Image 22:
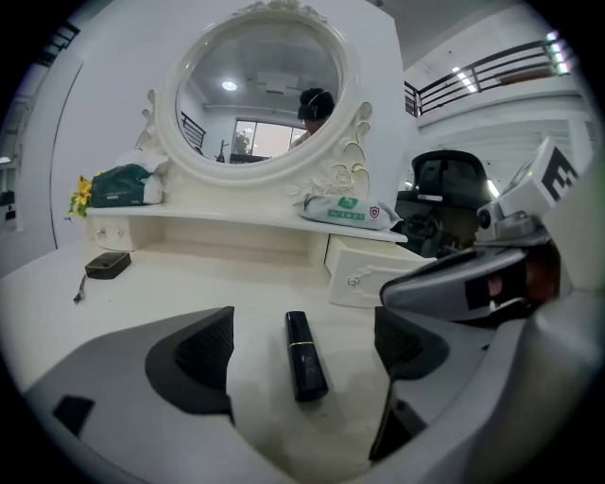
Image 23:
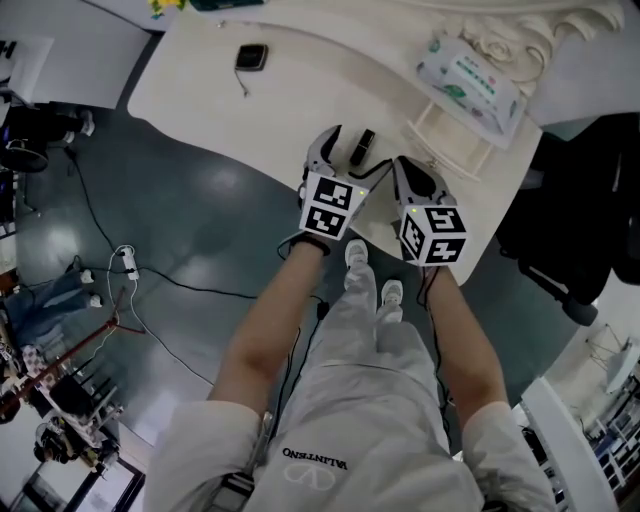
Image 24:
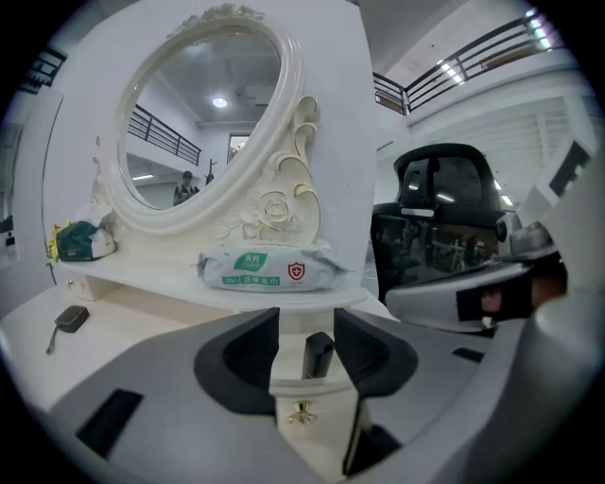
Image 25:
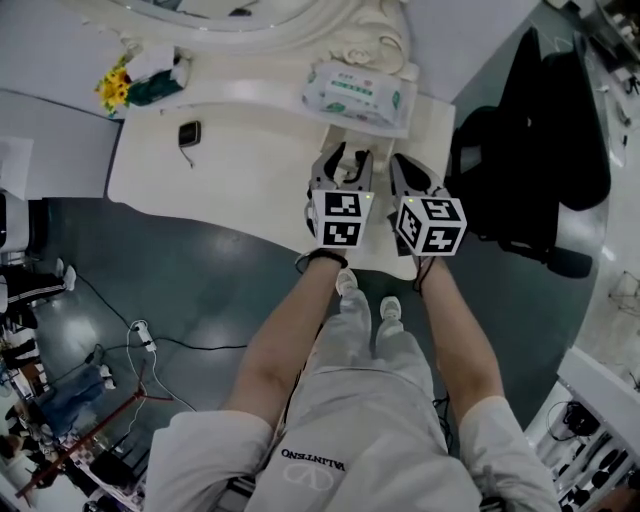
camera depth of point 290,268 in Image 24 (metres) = 0.156
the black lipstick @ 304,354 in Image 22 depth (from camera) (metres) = 0.089
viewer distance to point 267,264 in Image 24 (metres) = 0.154
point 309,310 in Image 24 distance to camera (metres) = 0.154
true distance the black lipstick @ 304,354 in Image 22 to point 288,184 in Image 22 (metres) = 0.307
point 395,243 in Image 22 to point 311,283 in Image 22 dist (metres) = 0.186
